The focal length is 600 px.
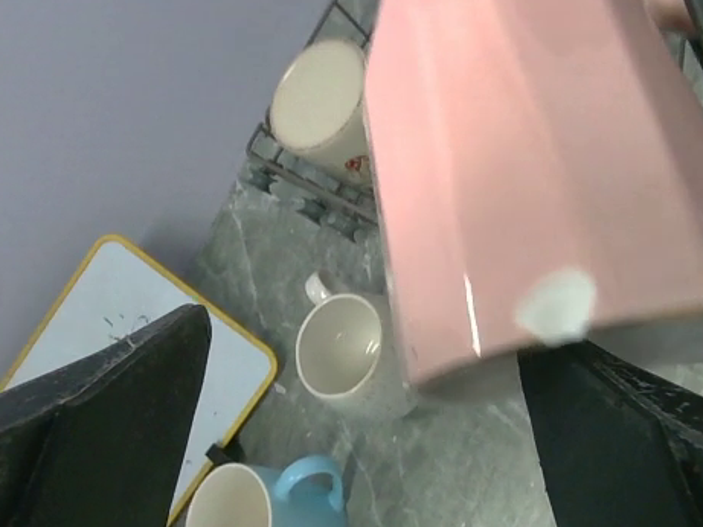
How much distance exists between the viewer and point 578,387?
0.382 feet

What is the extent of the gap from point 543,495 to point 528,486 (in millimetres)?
12

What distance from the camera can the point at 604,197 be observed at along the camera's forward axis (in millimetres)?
105

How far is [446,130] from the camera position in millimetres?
124

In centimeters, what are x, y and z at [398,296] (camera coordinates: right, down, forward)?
(1.0, 0.7, 12.2)

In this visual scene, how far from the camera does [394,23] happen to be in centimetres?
14.7

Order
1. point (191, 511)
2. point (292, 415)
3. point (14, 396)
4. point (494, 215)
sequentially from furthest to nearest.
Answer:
1. point (292, 415)
2. point (191, 511)
3. point (494, 215)
4. point (14, 396)

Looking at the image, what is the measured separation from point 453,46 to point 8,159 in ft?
1.737

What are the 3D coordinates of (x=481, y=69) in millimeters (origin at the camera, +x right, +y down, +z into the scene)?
(28, -41, 125)

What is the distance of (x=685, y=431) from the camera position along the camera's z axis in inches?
3.17

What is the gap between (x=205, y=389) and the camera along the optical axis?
553 mm

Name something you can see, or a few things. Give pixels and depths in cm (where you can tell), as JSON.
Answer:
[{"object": "cream-white mug", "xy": [339, 346], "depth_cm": 47.7}, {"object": "light blue mug", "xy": [270, 524]}]

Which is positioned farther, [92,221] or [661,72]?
[92,221]

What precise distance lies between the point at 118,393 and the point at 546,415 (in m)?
0.090

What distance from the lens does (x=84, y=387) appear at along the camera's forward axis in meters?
0.094

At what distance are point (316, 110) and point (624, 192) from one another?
395 mm

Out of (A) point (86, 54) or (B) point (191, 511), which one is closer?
(B) point (191, 511)

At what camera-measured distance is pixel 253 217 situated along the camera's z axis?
0.671 metres
